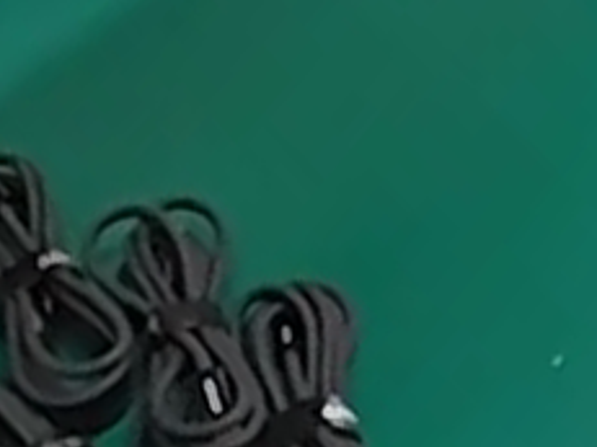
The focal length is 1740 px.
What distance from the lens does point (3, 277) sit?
55.3 centimetres

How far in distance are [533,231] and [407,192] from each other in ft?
0.17

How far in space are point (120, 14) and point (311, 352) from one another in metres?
0.23

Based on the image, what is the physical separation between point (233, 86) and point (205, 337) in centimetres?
18.0

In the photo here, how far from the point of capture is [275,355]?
522 mm

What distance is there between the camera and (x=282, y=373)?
51.5cm

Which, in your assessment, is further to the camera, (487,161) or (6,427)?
(487,161)

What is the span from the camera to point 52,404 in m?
0.52

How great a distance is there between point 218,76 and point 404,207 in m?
0.09

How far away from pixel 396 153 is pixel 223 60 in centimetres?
7.8

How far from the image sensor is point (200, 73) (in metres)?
0.68

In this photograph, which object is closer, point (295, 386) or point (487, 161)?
point (295, 386)

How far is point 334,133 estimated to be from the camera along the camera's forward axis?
66.9cm

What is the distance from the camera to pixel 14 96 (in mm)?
691

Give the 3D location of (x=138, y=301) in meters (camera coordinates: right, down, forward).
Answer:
(-0.048, 0.023, 0.539)

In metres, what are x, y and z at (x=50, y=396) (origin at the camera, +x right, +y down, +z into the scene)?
(-0.071, 0.050, 0.518)

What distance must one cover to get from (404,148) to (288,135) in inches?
1.83

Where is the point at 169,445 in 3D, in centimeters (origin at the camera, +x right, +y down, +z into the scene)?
(-3.5, 6.1, 48.9)

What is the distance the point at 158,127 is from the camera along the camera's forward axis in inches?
27.00

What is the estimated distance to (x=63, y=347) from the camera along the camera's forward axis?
1.752 feet
